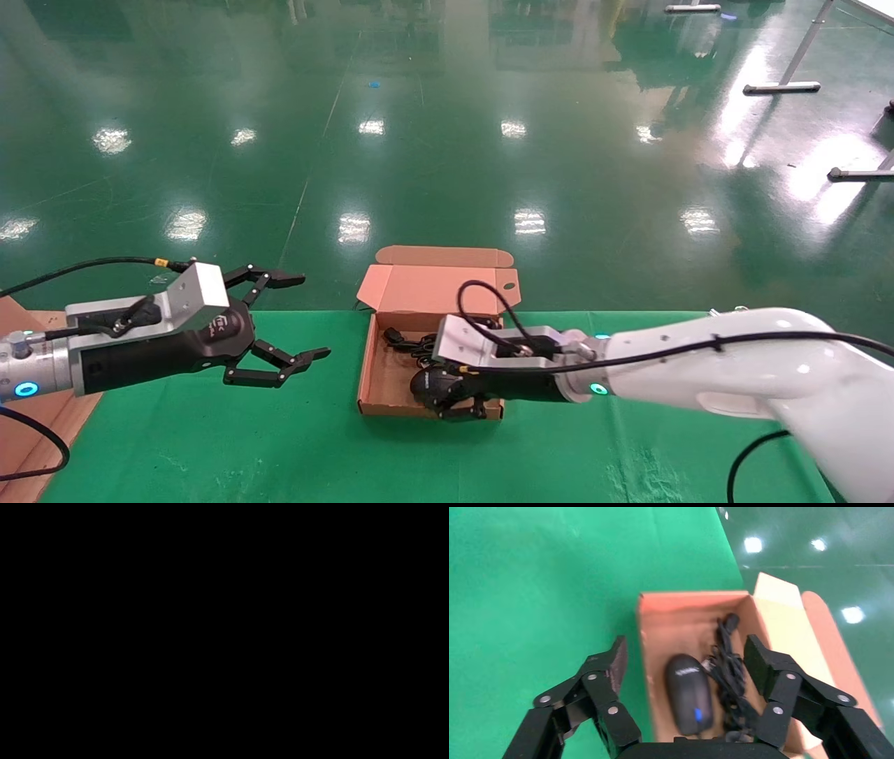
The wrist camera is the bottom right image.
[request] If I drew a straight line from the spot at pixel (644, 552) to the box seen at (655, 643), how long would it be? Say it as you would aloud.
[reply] Seven inches
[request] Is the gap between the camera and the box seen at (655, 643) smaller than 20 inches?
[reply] Yes
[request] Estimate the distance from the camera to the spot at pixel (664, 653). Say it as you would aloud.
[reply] Thirteen inches
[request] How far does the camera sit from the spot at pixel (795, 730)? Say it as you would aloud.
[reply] Eleven inches
